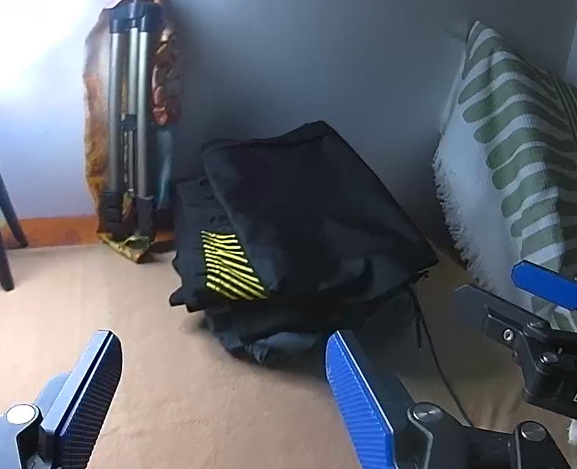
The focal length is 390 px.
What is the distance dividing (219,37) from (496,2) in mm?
531

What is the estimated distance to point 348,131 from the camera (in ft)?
1.864

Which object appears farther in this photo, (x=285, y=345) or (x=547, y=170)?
(x=547, y=170)

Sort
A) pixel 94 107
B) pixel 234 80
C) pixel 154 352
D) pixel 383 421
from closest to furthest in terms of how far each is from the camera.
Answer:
1. pixel 383 421
2. pixel 154 352
3. pixel 94 107
4. pixel 234 80

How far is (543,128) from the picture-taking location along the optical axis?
0.520 metres

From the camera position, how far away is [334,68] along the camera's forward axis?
0.502 meters

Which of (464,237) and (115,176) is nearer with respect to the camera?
(115,176)

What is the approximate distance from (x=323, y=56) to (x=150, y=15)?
24.8 centimetres

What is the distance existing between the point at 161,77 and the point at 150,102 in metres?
0.030

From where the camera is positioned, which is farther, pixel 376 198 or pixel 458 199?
pixel 458 199

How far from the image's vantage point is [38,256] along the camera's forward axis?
1.195 feet

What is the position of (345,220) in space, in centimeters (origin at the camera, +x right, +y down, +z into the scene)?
(5.2, -1.3, 35.4)

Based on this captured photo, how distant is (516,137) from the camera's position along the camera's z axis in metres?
0.524

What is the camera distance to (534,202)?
0.499 meters

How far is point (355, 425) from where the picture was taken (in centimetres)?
8.8

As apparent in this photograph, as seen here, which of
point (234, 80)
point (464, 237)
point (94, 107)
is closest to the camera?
point (94, 107)

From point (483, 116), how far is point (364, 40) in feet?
0.754

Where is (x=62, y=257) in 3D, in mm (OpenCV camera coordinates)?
(-246, 27, 374)

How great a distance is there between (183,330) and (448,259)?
1.398ft

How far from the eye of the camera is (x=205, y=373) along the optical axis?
310mm

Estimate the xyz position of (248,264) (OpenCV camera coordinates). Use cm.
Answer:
(-3.2, 2.5, 31.4)

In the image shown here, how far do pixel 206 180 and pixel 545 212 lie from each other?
0.484 m

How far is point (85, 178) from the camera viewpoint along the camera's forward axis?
42.3 cm
